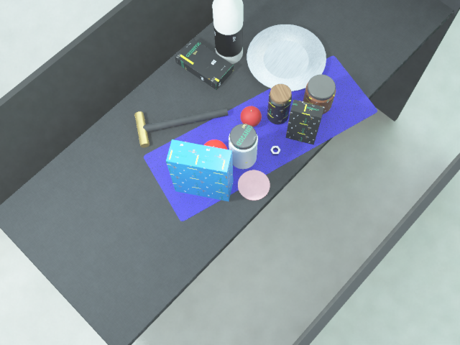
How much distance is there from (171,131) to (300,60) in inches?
18.64

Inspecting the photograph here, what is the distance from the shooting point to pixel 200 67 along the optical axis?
171.0 centimetres

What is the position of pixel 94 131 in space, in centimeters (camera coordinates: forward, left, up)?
(167.1, 41.5, 12.7)

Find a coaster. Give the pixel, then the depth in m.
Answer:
[254, 185], 1.591 m

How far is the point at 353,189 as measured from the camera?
2.42m

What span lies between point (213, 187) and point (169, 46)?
73.5cm

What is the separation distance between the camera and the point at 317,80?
5.276 feet

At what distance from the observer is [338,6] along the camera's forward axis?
72.15 inches

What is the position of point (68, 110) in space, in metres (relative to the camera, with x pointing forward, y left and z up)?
(1.785, 0.528, 0.203)

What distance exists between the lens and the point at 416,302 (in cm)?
223.3

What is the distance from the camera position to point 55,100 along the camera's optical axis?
170.0 cm

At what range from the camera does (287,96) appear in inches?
60.82

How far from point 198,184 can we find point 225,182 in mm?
93

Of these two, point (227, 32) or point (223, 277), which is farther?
point (223, 277)

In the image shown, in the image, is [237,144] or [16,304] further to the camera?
[16,304]

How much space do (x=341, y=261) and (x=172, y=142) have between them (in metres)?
1.18

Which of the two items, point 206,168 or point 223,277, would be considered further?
point 223,277

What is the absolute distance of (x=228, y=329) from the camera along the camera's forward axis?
220.5cm
